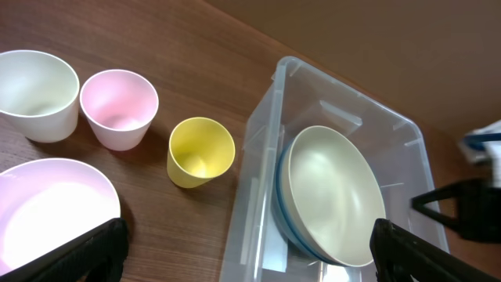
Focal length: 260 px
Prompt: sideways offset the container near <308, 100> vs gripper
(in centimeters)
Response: Just about 8.8 centimeters right.

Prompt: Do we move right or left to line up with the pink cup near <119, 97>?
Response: Looks like left.

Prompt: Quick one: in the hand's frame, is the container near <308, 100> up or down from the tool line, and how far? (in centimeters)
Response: You'd move 4.3 centimeters down.

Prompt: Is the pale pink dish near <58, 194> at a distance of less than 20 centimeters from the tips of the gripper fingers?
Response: no

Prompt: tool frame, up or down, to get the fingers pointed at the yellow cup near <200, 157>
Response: Move down.

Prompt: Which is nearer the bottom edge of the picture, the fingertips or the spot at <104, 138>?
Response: The fingertips are closer to the bottom edge than the spot at <104, 138>.

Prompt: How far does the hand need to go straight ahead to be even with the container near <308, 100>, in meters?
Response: I'd say 0.306 meters.

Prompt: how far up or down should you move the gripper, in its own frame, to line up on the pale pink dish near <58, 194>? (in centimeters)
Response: Go 10.1 centimeters down.

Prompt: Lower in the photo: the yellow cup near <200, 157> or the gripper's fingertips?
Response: The gripper's fingertips are lower in the photo.

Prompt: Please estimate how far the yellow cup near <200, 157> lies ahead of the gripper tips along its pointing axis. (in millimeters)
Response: 247 millimeters ahead.

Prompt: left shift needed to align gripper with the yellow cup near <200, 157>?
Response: yes

